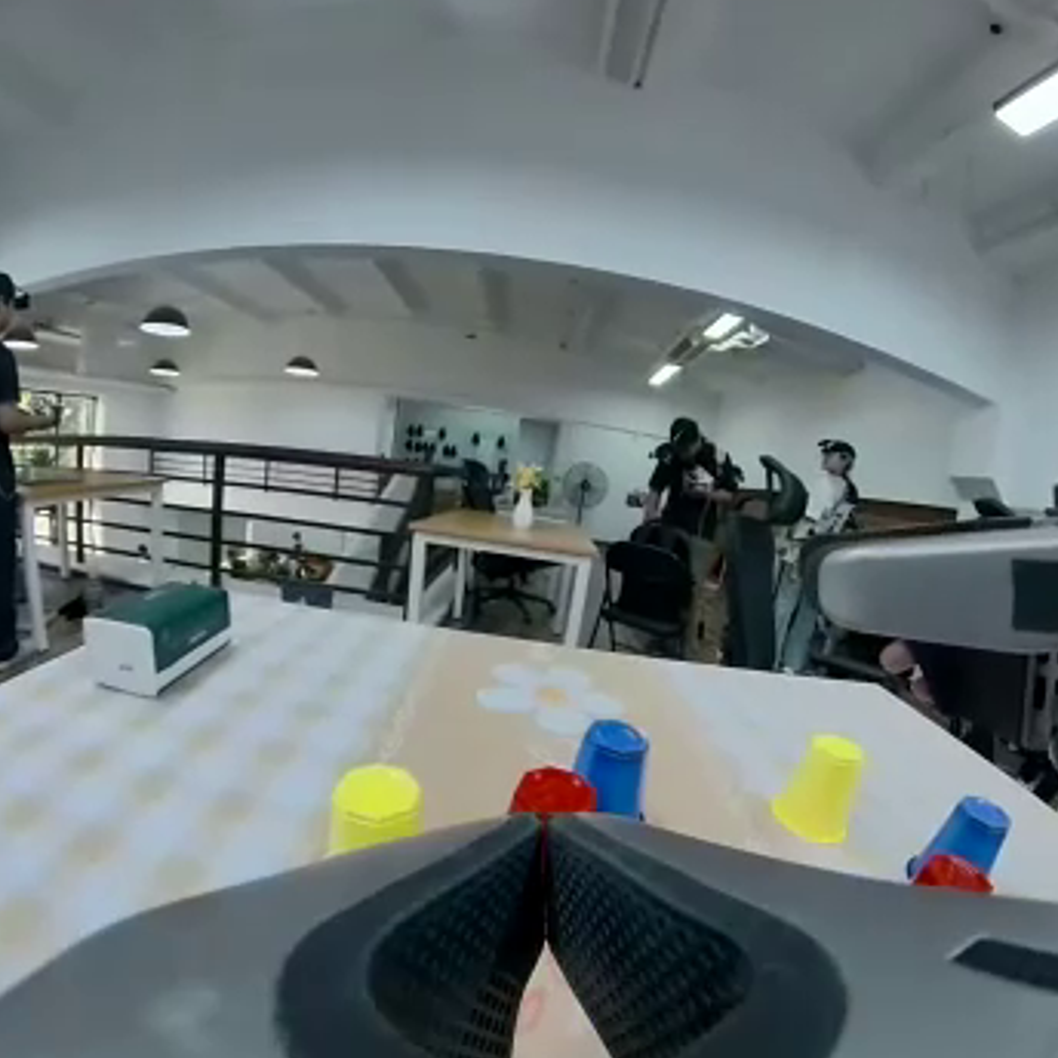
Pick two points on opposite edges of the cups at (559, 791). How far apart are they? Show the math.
True size ~ 4.7 cm
Edge pixels: (515, 791), (595, 791)
Apparent size = 595 - 515 = 80 px
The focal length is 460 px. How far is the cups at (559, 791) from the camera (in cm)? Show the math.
Distance = focal length * true size / apparent size = 460 * 4.7 / 80 = 27.0 cm
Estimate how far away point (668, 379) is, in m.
4.361
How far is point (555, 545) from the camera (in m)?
1.921
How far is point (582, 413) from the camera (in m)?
4.435
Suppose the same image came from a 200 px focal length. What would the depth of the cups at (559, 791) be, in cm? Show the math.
Distance = focal length * true size / apparent size = 200 * 4.7 / 80 = 11.8 cm
